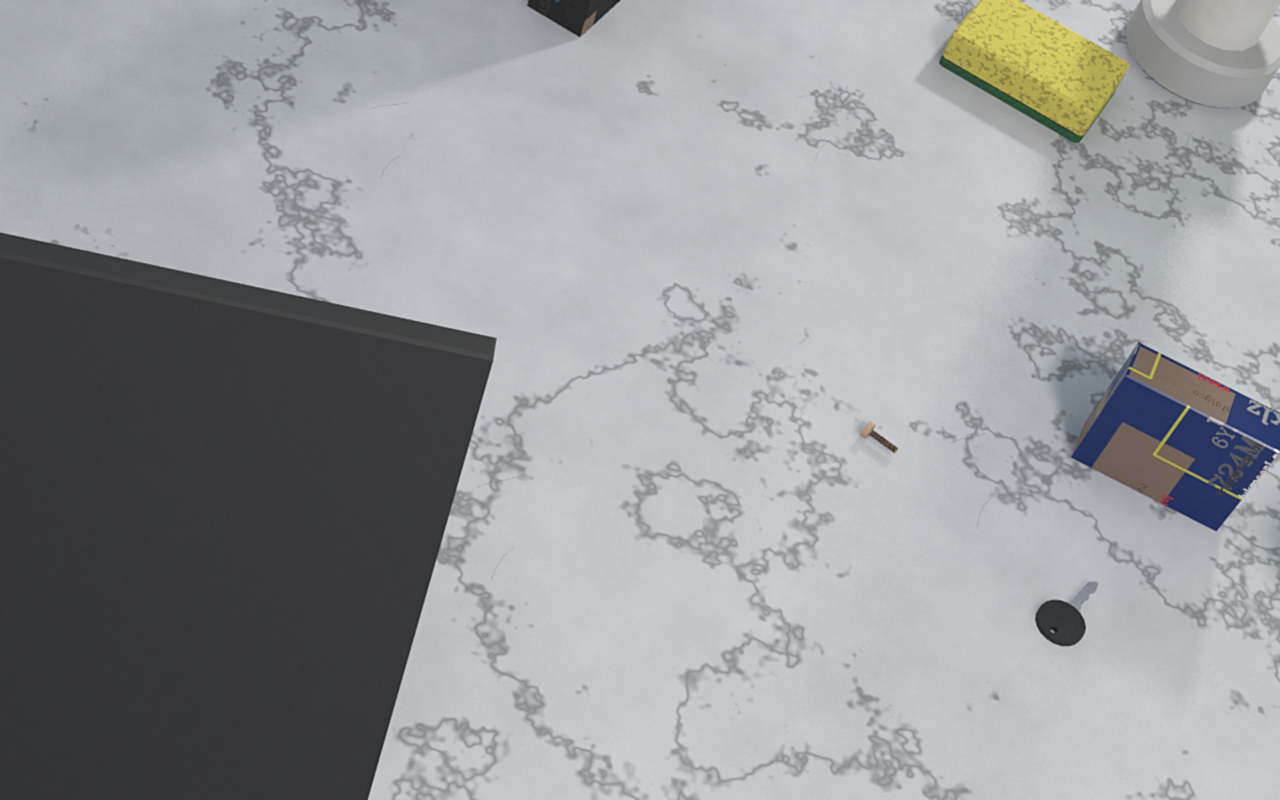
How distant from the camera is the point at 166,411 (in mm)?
538

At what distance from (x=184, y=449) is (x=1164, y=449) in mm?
665

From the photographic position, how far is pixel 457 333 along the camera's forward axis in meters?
0.514

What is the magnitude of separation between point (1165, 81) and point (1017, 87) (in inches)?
4.82

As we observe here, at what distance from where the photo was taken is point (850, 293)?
3.767ft

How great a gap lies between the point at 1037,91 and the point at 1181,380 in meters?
0.283

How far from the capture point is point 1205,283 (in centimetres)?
122.7

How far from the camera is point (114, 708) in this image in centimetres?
65.9

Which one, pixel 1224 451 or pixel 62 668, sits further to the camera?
pixel 1224 451

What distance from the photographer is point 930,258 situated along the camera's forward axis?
1182 mm

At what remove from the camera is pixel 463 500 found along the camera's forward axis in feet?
3.258

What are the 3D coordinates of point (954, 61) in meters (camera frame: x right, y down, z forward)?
(0.202, -0.218, 1.290)

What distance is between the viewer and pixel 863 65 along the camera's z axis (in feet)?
4.199

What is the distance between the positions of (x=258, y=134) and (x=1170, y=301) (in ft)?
1.796

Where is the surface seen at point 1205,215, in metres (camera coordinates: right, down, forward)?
(0.357, -0.117, 1.268)

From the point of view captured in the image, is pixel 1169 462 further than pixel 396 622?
Yes

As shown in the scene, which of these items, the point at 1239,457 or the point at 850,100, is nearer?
the point at 1239,457
